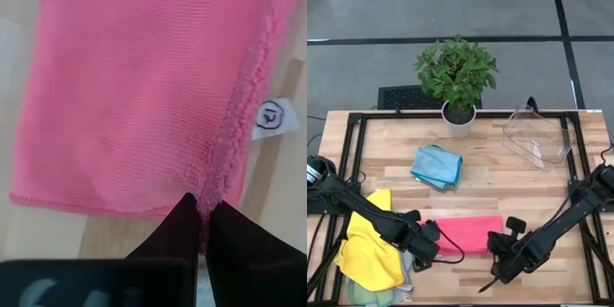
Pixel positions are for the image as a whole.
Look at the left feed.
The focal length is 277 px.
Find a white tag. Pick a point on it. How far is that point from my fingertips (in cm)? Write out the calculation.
Where the fingertips would meet: pixel (197, 204), depth ≈ 11.0 cm
White tag: pixel (276, 118), depth ≈ 16.8 cm
Forward = object depth - fingertip depth = 16.8 - 11.0 = 5.8 cm
Right of the fingertips ≈ 5.4 cm
Down from the fingertips ≈ -4.2 cm
Total distance = sqrt(forward^2 + right^2 + down^2) = sqrt(5.8^2 + 5.4^2 + (-4.2)^2) = 9.0 cm
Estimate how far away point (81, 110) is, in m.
0.155
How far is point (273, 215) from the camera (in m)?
0.176
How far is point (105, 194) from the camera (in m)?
0.159
